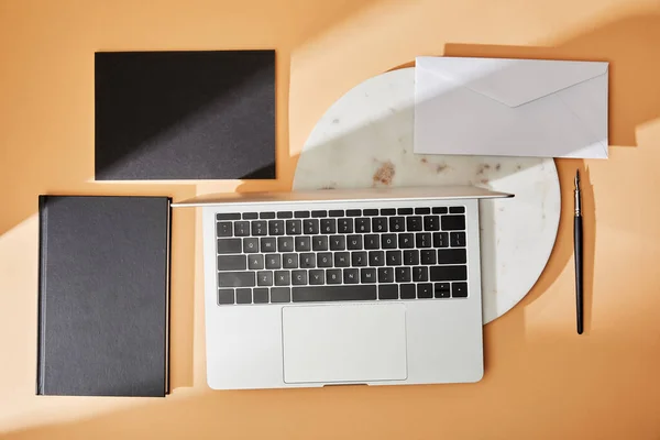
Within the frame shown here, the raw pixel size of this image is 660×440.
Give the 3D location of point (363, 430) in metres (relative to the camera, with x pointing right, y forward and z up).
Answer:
(0.06, 0.93, -0.35)

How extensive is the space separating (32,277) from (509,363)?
82 centimetres

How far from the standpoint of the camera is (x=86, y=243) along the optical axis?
93 centimetres

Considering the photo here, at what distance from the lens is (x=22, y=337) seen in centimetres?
94

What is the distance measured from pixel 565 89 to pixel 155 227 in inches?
28.3

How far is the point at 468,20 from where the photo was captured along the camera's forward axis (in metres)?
0.94

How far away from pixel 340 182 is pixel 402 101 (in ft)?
0.55

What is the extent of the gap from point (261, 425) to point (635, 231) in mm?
710

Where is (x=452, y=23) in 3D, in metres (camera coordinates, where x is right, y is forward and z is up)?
(0.21, 0.93, 0.33)

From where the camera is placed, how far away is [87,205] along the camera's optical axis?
3.04ft

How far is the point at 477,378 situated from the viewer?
89 cm

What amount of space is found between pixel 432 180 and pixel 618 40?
15.7 inches

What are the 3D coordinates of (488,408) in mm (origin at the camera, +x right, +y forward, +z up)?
(266, 925, -316)

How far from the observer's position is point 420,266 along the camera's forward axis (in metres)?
0.86

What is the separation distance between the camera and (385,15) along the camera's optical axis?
3.07ft

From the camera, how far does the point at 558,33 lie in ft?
3.06

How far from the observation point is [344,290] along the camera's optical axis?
2.83 ft

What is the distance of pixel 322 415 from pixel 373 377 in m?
0.12
